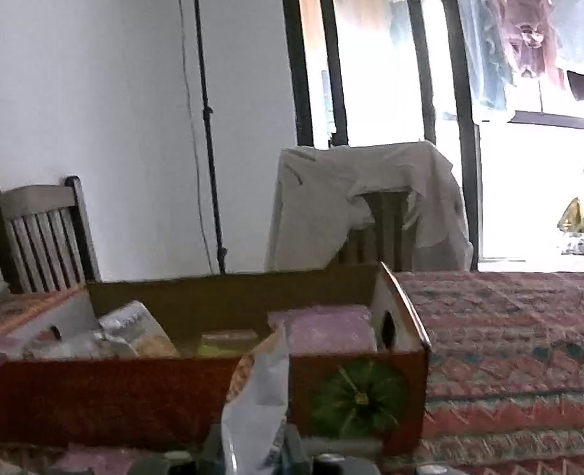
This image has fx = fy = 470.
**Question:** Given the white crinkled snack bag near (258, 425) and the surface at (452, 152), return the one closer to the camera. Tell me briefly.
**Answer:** The white crinkled snack bag near (258, 425), I think.

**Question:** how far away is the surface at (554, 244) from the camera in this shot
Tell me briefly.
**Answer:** Somewhere near 11 feet.

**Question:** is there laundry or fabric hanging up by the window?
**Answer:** Yes, at the top right

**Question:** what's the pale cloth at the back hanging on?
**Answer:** A slatted chair back

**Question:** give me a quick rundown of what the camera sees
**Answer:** An open reddish-brown box holding a few packets sits on a table with a striped, patterned cloth. Slatted wooden chairs stand behind it, in front of a pale wall and bright windows. A blurry whitish object pokes up in the foreground.

